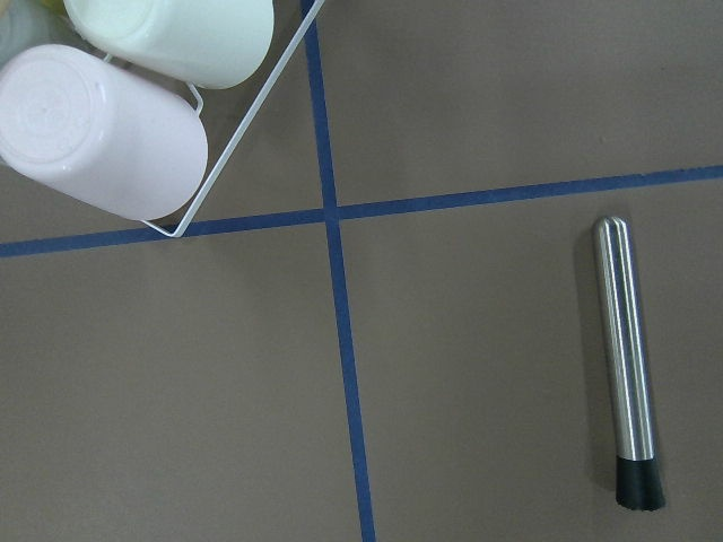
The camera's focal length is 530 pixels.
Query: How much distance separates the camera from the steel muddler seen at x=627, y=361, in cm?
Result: Roughly 38.3 cm from the viewpoint.
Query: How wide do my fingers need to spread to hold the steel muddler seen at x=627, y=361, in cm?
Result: It measures about 2.7 cm.
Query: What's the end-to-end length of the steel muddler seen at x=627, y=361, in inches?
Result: It's 8.5 in long.
